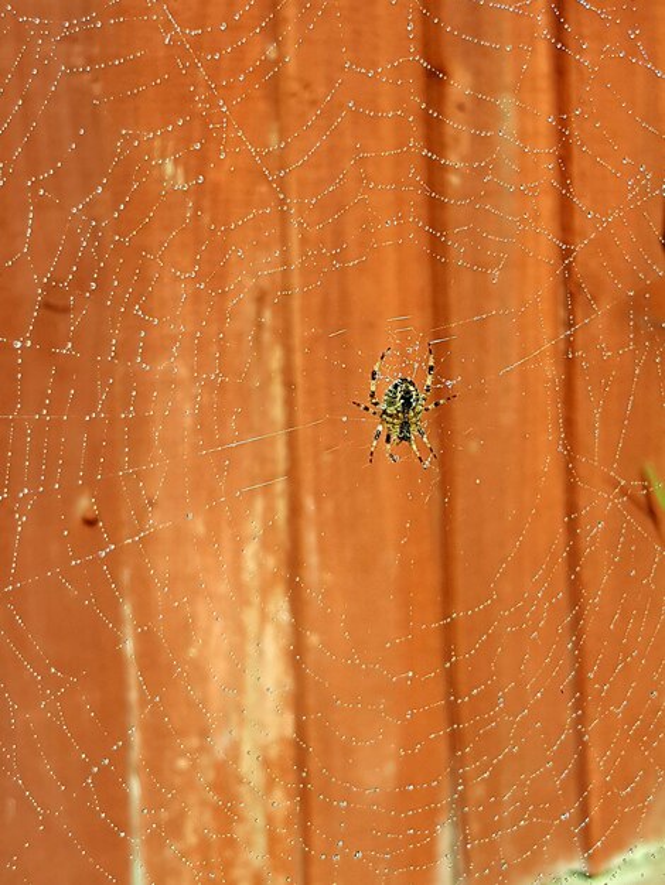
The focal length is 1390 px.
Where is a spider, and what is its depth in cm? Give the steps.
Pixel: (402, 409)
Edge pixels: (396, 460), (428, 345)
Apparent span = sqrt((428 - 396)**2 + (460 - 345)**2) = 119 px
Actual span ~ 3.1 cm
Distance from the camera = focal length * actual span / apparent span = 1390 * 3.1 / 119 = 36.2 cm
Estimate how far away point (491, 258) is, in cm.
32.8
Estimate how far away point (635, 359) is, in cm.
34.4
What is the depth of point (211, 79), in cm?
30.5
